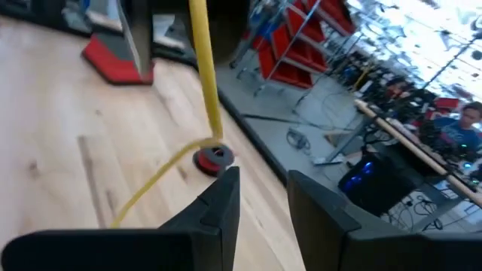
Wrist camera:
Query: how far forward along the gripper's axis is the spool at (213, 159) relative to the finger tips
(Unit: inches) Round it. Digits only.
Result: 11
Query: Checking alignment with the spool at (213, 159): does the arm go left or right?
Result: left
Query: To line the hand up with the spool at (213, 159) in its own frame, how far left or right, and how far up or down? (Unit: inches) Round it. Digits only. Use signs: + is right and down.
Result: (-2, 5)
